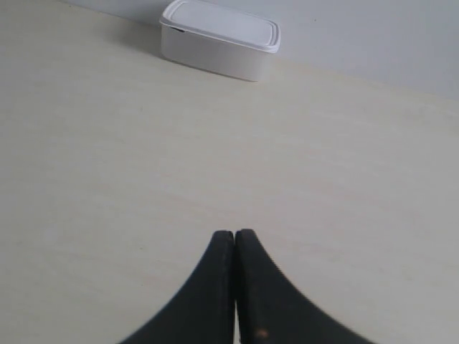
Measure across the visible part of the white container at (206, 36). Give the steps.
Actual span ≈ 17.1 cm
Edge pixels: (160, 23), (271, 54)
Span in the image = √((271 − 160)² + (54 − 23)²) = 115 px
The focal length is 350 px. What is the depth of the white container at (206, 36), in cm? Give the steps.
Distance from the camera = focal length × actual span ÷ span in the image = 350 × 17.1 ÷ 115 = 52.0 cm
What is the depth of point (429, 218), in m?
0.401
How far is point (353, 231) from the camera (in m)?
0.362
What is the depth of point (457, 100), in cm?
67.7
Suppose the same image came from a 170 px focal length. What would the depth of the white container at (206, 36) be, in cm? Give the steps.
Distance from the camera = focal length × actual span ÷ span in the image = 170 × 17.1 ÷ 115 = 25.3 cm
